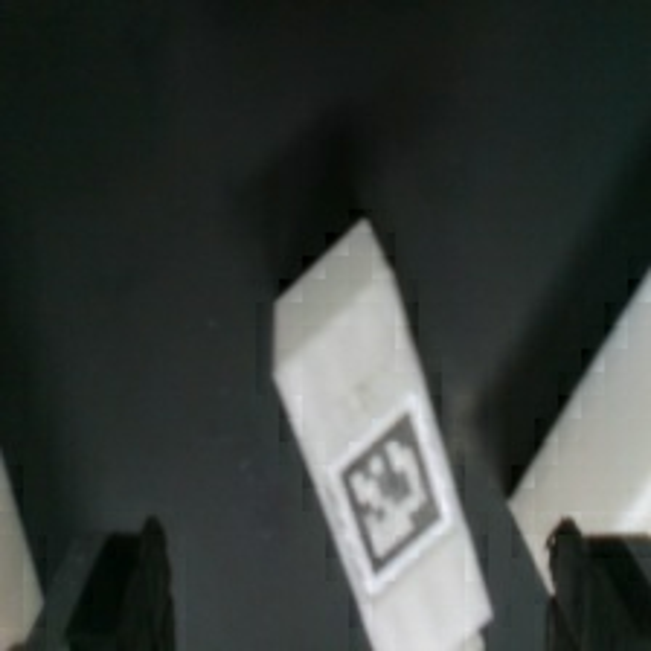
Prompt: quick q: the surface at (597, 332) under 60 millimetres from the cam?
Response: no

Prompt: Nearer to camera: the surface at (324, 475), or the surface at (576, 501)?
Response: the surface at (324, 475)

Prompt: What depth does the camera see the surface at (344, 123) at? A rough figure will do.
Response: approx. 126 millimetres

